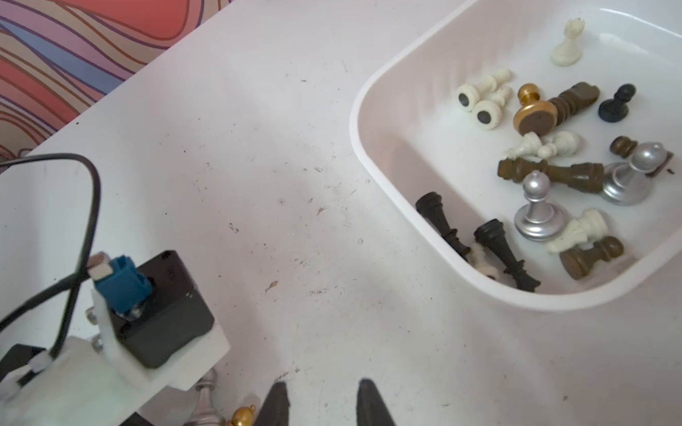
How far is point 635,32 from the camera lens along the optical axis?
260mm

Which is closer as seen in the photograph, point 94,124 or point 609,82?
point 609,82

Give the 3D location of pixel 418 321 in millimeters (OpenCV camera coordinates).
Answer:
(47, 62, 217)

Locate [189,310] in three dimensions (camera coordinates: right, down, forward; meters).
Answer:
(-0.062, 0.037, 0.137)

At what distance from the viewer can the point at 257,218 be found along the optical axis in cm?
27.6

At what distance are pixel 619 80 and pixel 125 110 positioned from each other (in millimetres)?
462

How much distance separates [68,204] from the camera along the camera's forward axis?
0.34 m

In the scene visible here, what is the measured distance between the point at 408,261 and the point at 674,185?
162 millimetres

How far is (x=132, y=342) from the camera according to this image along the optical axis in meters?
0.13

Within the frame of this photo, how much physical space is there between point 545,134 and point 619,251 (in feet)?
0.28

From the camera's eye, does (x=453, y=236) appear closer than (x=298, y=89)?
Yes

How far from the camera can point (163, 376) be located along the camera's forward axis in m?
0.14

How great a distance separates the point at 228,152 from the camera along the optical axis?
313mm

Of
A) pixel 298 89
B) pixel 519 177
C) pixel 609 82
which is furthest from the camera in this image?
pixel 298 89

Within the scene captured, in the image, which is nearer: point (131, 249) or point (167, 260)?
point (167, 260)

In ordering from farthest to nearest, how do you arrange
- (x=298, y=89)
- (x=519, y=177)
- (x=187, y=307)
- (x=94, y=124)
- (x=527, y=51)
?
1. (x=94, y=124)
2. (x=298, y=89)
3. (x=527, y=51)
4. (x=519, y=177)
5. (x=187, y=307)

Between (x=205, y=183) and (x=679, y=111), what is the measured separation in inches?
13.83

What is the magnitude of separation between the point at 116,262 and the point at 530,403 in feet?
0.68

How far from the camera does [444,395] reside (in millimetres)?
198

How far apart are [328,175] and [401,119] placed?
70 millimetres

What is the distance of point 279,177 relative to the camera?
0.29 metres

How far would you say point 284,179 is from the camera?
0.29m

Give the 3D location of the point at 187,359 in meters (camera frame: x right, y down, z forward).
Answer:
(-0.065, 0.058, 0.144)
